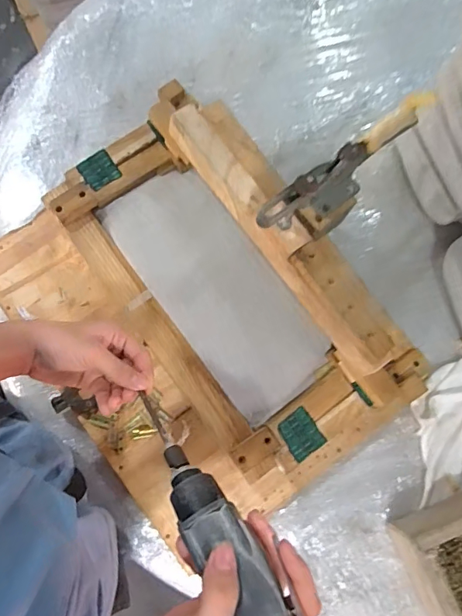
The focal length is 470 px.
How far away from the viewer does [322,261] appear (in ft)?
1.860

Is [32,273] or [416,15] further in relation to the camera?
[416,15]

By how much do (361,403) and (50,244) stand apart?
19.17 inches

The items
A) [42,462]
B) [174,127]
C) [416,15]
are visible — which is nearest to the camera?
[42,462]

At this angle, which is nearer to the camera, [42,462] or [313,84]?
[42,462]

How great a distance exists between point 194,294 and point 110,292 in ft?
0.385

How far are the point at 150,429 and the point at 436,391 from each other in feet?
1.332

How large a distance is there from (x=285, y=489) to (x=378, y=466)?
13.8cm

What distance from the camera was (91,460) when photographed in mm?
630

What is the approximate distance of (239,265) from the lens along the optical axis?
2.031 feet

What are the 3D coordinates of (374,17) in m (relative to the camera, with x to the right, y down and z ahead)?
(0.227, -0.468, 0.826)

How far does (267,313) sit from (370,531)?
1.090 ft

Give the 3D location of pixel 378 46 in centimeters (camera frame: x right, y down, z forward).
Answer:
(23.1, -41.4, 80.8)

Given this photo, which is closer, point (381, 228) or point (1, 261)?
point (1, 261)

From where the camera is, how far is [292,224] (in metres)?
0.573

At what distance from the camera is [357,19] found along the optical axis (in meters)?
0.826

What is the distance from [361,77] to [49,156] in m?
0.509

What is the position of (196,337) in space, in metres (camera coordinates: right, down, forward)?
(-0.048, 0.042, 0.616)

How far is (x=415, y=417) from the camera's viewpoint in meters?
0.664

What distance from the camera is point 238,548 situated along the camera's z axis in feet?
1.068

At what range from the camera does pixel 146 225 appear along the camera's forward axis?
0.643 meters

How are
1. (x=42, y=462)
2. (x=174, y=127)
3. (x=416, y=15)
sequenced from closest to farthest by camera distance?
(x=42, y=462) < (x=174, y=127) < (x=416, y=15)

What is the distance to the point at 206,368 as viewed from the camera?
0.608 meters
